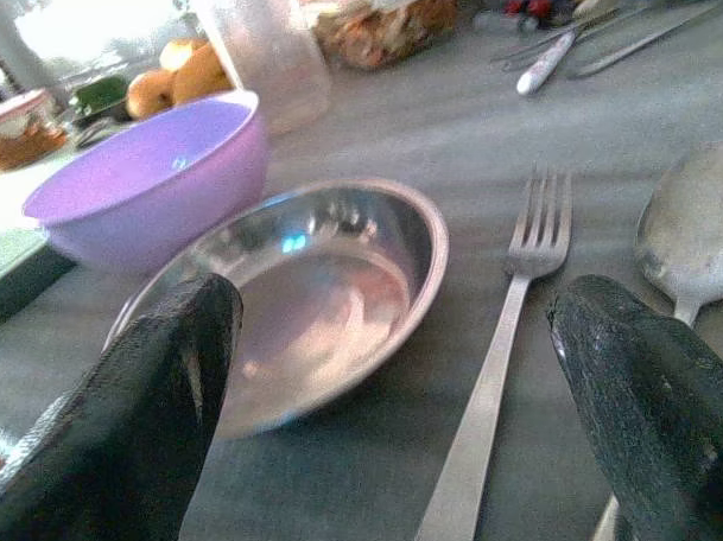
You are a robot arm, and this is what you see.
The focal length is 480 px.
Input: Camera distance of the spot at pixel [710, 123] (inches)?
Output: 8.3in
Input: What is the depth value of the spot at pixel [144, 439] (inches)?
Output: 2.4in
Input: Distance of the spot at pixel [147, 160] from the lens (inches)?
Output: 12.4in
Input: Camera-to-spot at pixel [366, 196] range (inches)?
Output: 8.3in
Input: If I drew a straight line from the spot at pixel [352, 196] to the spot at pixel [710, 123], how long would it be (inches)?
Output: 6.4in
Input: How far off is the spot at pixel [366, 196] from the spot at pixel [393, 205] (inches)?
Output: 0.7in
